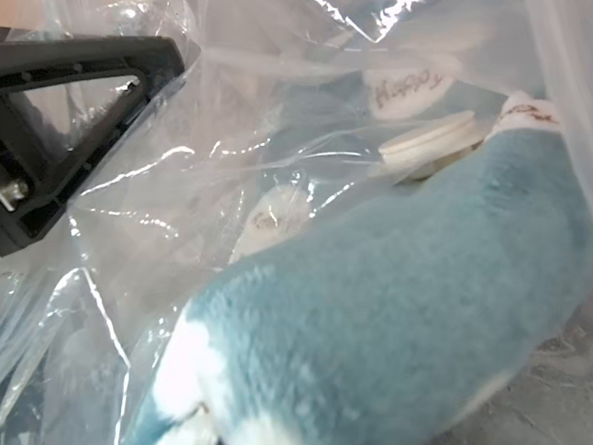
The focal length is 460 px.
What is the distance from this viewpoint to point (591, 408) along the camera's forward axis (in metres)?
0.231

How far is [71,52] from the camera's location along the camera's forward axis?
0.138 meters

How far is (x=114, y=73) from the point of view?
5.77 inches

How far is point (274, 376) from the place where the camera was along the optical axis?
0.251 ft

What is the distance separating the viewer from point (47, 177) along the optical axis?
157 millimetres

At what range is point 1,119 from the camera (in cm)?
14.2

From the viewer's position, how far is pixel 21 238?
0.155m

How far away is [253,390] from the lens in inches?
2.98

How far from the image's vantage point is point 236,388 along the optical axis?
0.076 meters
